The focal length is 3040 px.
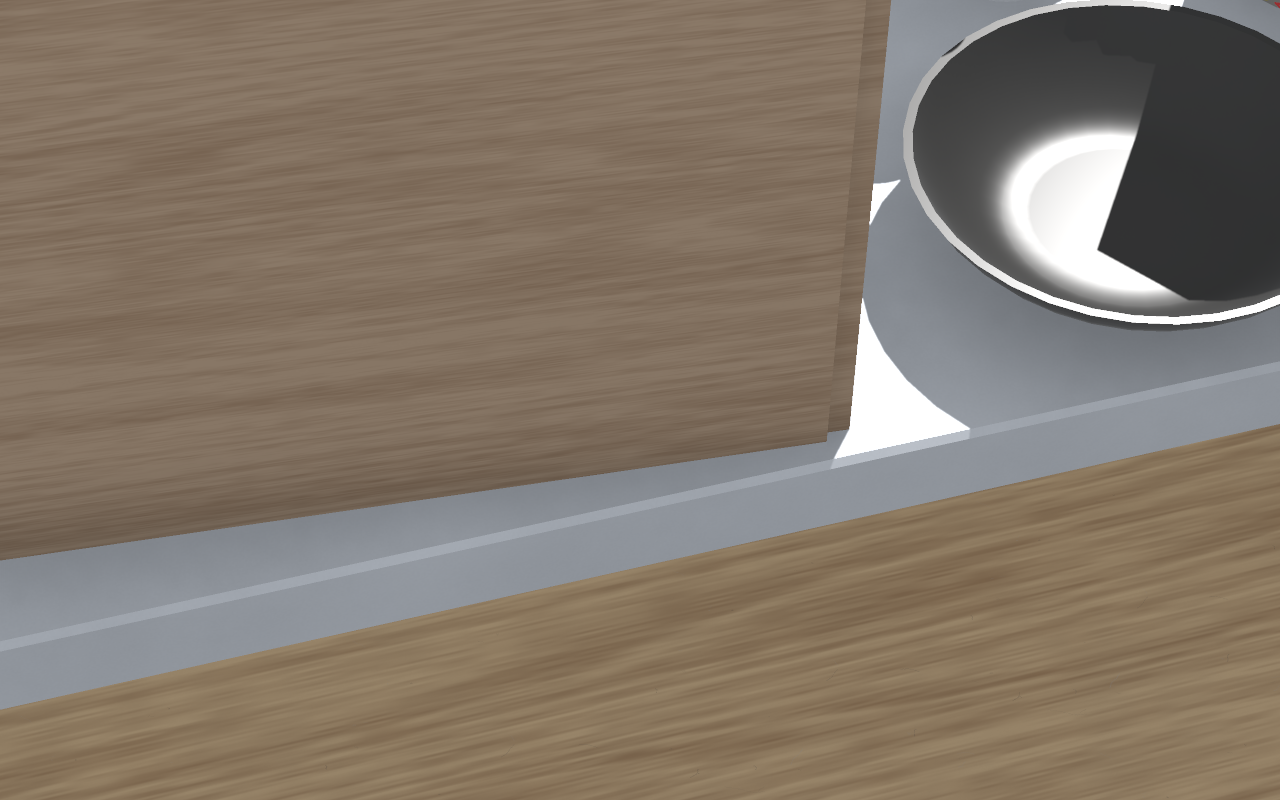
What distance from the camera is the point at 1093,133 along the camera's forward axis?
0.987 m

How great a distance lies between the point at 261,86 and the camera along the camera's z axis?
2.481 ft

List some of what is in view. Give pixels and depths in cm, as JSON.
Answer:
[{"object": "bowl", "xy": [1109, 161], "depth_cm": 97.8}]

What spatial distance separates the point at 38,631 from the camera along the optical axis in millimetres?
850

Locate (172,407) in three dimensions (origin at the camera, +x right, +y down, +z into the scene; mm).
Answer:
(-128, 2, 835)

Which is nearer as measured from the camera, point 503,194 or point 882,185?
point 503,194

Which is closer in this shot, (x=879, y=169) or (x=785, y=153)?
(x=785, y=153)

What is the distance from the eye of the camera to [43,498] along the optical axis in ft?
2.792

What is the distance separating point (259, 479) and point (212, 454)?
0.71 inches

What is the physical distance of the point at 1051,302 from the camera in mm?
898

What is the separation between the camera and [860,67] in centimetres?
79.7

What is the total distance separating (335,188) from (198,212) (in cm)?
3.6

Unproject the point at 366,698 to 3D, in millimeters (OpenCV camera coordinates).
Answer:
(-154, 169, 1720)

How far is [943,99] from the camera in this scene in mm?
967

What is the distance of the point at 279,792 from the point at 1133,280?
85.2 centimetres

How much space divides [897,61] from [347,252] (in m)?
0.277

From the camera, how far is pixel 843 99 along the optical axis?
0.800m

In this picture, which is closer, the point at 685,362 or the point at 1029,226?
the point at 685,362
